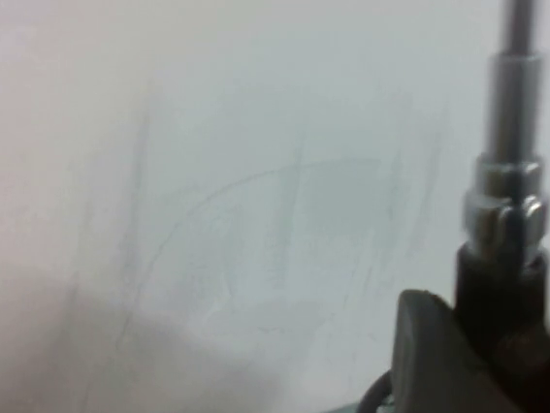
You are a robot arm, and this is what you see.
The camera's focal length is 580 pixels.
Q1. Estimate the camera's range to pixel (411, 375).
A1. 3.1 in

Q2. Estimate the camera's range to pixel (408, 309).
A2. 4.0 in

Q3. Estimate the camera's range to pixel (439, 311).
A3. 3.9 in

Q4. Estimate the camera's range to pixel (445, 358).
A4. 3.2 in

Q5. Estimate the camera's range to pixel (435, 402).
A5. 2.7 in

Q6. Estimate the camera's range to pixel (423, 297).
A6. 4.2 in

